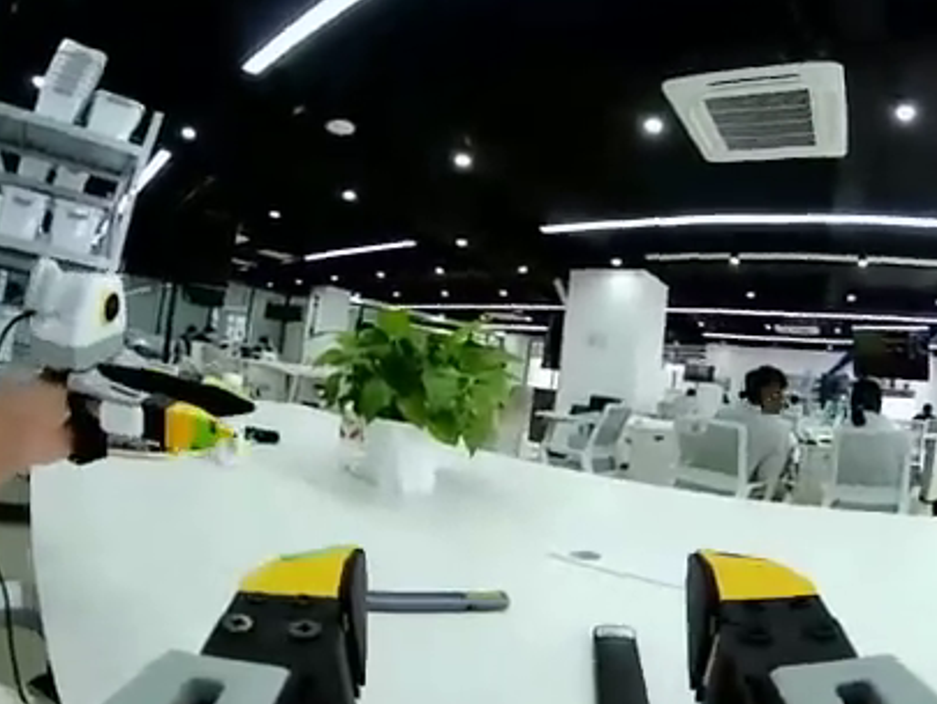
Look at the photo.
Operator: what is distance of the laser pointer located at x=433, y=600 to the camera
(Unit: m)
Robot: 0.401 m
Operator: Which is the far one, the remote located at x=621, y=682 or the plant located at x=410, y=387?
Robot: the plant
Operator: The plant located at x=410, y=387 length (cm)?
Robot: 36.9 cm
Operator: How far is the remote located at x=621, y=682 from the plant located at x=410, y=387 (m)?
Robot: 0.607 m
